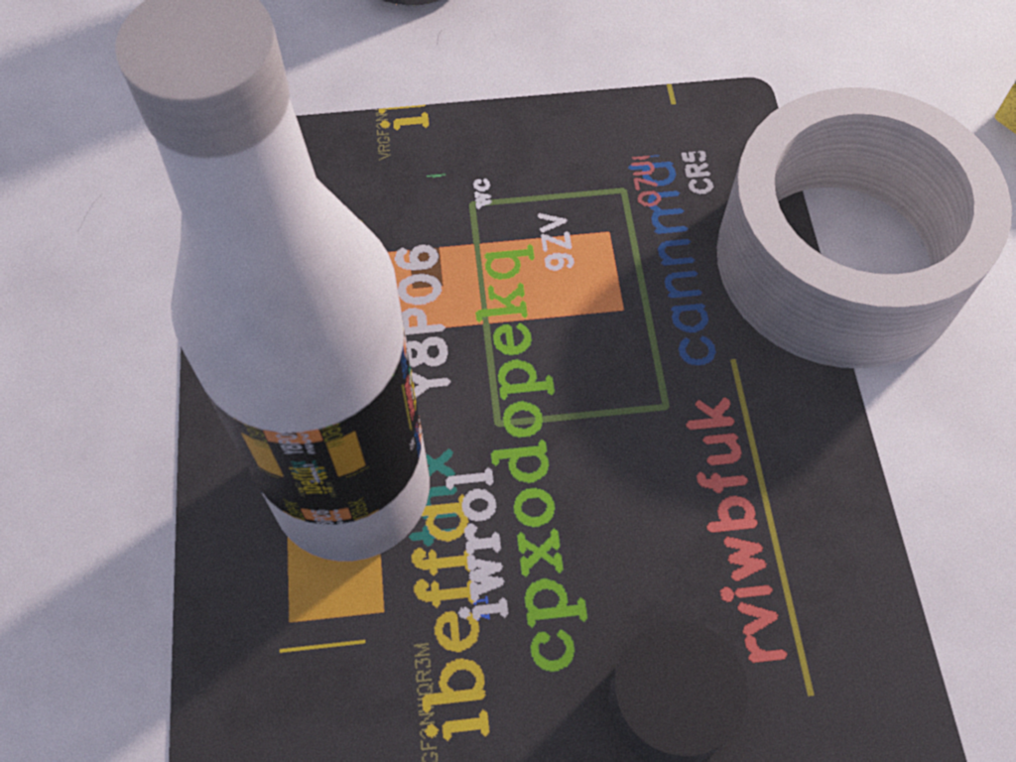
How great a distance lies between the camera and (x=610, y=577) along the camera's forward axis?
1.304ft

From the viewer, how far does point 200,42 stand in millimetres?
208

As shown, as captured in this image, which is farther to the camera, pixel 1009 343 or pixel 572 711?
pixel 1009 343

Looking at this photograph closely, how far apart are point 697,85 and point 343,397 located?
28.8 centimetres

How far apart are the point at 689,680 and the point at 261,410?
16.7 cm

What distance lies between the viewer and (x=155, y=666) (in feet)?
1.259

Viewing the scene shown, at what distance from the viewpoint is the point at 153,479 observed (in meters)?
0.416

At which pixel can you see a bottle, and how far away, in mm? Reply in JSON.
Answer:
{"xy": [278, 284], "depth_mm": 254}

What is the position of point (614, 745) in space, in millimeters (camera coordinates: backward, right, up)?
(-371, 36, -124)

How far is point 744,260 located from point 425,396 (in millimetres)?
136

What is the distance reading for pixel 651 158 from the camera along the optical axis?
485 mm

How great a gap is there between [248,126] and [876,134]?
12.22 inches

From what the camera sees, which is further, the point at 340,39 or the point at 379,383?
the point at 340,39

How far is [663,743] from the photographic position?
34.5 centimetres

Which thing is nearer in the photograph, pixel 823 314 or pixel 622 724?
pixel 622 724

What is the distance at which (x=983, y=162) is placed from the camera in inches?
16.68

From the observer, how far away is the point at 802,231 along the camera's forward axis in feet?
1.531

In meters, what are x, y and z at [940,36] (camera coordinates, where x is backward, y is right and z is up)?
(-0.519, 0.206, 0.164)
